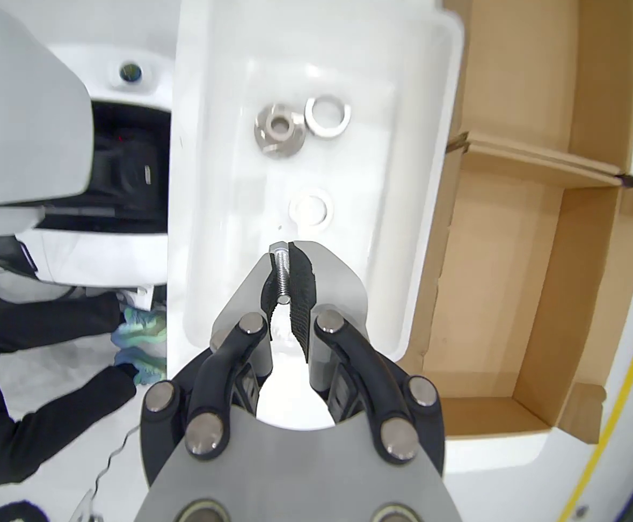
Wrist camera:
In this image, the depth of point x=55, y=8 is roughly 0.73m.
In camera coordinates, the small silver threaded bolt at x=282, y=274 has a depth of 0.12m.
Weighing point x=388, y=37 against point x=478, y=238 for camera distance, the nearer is point x=388, y=37.
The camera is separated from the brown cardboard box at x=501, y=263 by 0.34m.
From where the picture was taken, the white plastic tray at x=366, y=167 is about 0.30m away.
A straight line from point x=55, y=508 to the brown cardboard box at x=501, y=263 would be 2.11m long.
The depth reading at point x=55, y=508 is 1.07m.
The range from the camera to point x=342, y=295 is 0.10m.
